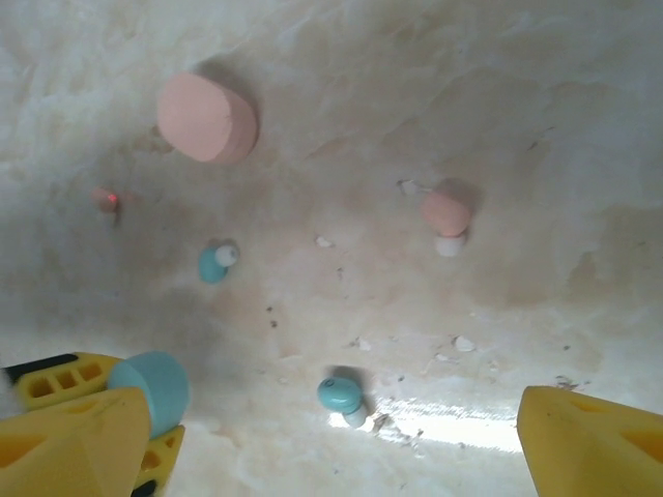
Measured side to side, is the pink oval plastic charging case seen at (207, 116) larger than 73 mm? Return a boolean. false
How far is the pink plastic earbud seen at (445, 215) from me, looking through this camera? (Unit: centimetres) 16.5
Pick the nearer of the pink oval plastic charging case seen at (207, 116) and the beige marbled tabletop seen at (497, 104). beige marbled tabletop
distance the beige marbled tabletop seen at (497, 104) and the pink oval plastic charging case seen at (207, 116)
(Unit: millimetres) 138
